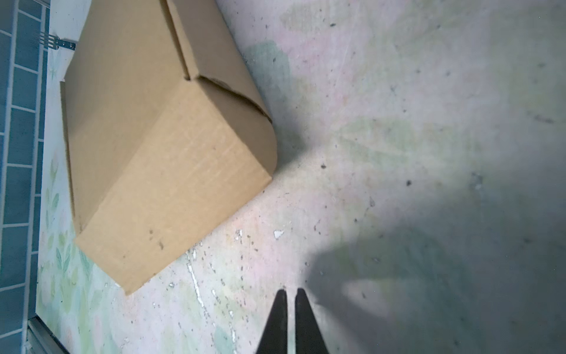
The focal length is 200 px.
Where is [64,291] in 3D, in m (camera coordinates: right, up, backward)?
(-0.369, -0.163, -0.328)

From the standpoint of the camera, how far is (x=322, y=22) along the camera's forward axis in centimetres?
10.9

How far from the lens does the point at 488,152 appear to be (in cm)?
7.3

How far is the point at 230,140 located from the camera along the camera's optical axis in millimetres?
80

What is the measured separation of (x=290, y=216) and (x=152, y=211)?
0.074 metres

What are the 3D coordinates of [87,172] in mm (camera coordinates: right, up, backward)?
(-130, 8, -130)

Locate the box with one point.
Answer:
[159,147]

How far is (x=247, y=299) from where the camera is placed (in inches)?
5.01

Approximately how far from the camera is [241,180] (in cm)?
8.6

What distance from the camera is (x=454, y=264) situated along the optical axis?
3.00 inches

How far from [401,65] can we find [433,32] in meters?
0.015

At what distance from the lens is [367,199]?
9.3 cm

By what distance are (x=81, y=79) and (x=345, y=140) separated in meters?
0.198

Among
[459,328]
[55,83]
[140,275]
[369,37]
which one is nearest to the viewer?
[459,328]

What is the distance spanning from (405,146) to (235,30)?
137 mm

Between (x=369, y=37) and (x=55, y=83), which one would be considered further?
(x=55, y=83)

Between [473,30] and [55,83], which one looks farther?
[55,83]

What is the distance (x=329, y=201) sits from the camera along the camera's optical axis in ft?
0.335
